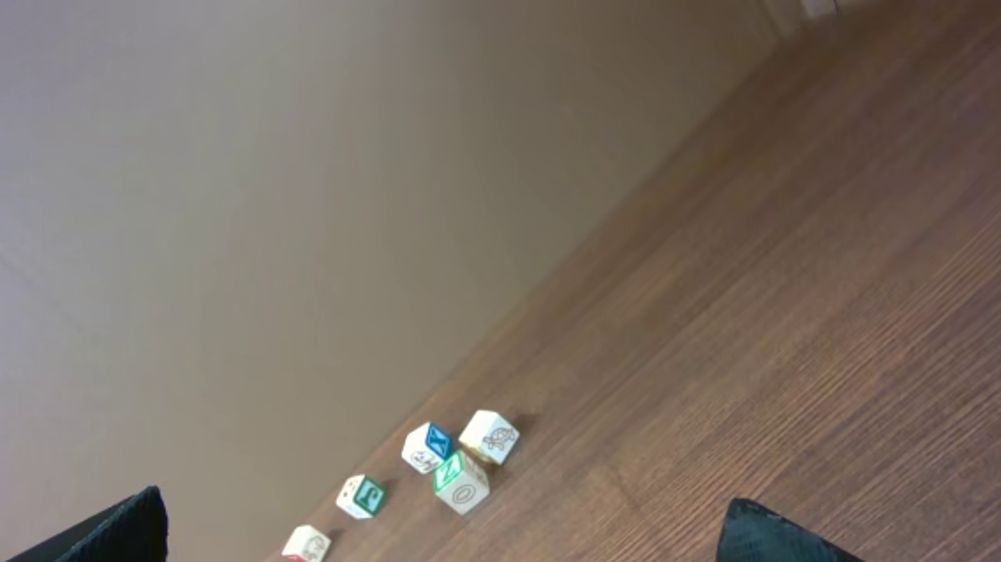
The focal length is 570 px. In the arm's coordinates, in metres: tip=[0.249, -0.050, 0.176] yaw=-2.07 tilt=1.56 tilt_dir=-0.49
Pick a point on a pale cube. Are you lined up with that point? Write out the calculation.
Pale cube: pixel (459, 476)
Going straight down, the gripper lands: below the picture
Gap right in the picture ≈ -0.144 m
Gap up in the picture ≈ 0.266 m
Picture right, in the arm's axes = (cos(yaw), sin(yaw)) = (cos(-2.07), sin(-2.07)) = (-0.479, -0.878)
Picture up, in the arm's axes = (-sin(yaw), cos(yaw)) = (0.878, -0.479)
Move = gap right · picture right + gap up · picture up = -0.144 · (-0.479, -0.878) + 0.266 · (0.878, -0.479) = (0.303, -0.001) m
Goal = tip + move = (0.249, -0.050) + (0.303, -0.001) = (0.552, -0.051) m
Distance to move = √(0.303² + (-0.001)²) = 0.303 m
Lined up (within 0.02 m)? 0.303 ≥ 0.02, so no
